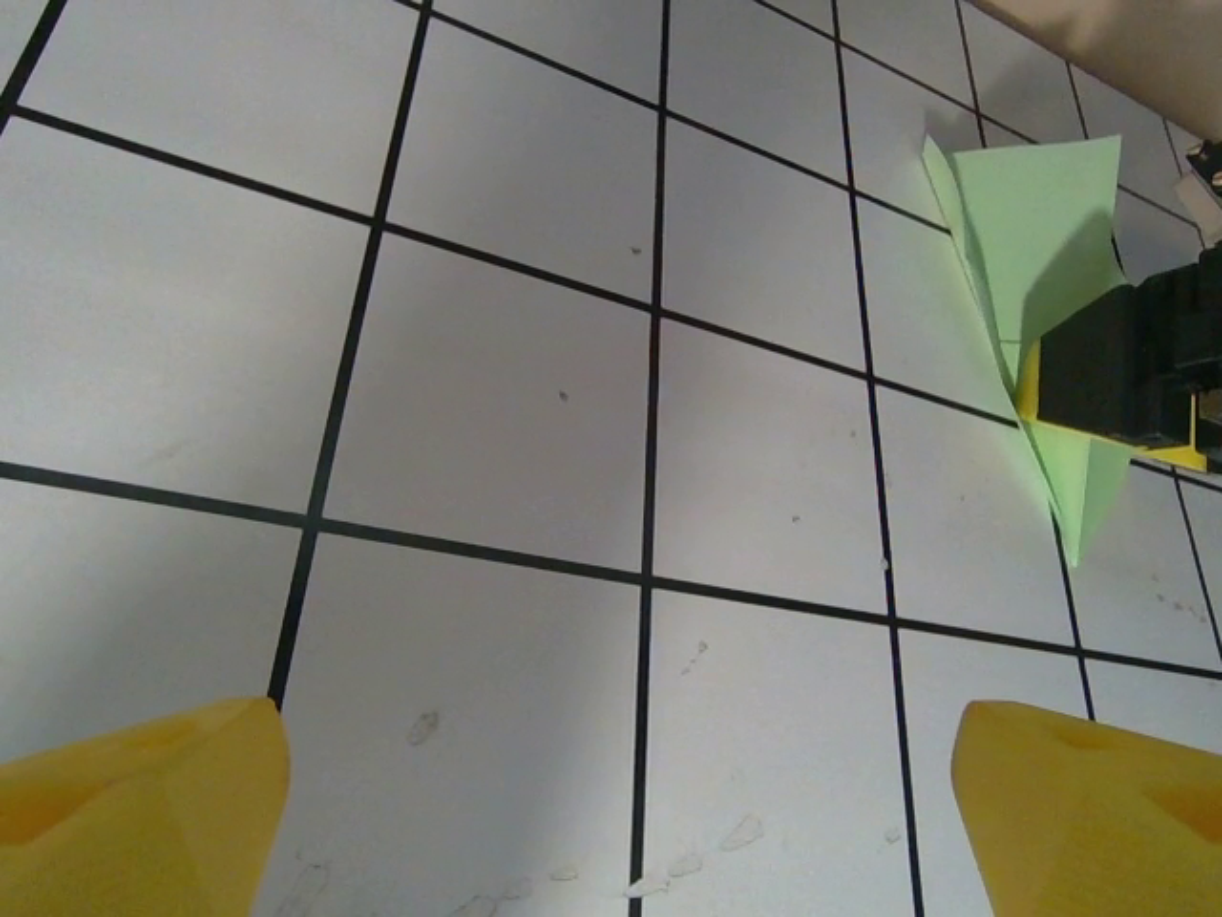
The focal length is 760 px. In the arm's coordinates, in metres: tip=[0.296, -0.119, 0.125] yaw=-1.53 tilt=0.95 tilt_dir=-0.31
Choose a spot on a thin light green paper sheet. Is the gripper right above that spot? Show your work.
Thin light green paper sheet: at (1024, 209)
Going straight down, the gripper lands at: (414, 764)
Offset right in the picture ~ 0.257 m
Offset up in the picture ~ 0.252 m
Picture right, in the arm's axes = (cos(yaw), sin(yaw)) = (cos(-1.53), sin(-1.53)) = (0.041, -0.999)
Picture up, in the arm's axes = (-sin(yaw), cos(yaw)) = (0.999, 0.041)
Move = offset right * picture right + offset up * picture up = 0.257 * (0.041, -0.999) + 0.252 * (0.999, 0.041) = (0.262, -0.246) m
Target = tip + move = (0.296, -0.119) + (0.262, -0.246) = (0.558, -0.365) m
Length of the move = sqrt(0.262**2 + (-0.246)**2) = 0.359 m
Lined up (within 0.02 m)? 0.359 >= 0.02, so no
